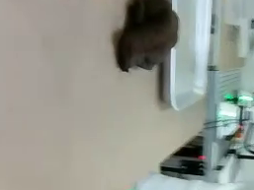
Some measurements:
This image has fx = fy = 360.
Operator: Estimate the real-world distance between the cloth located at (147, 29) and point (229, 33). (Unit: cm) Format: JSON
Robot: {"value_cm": 195.2}
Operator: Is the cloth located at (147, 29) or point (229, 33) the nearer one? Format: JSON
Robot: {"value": "cloth located at (147, 29)"}
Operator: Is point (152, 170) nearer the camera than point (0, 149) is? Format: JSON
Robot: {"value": false}
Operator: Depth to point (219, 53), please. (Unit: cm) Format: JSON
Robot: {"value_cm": 213.4}
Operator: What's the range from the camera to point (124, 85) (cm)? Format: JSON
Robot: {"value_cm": 59.0}
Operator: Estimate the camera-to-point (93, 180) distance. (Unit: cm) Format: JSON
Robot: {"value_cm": 52.1}
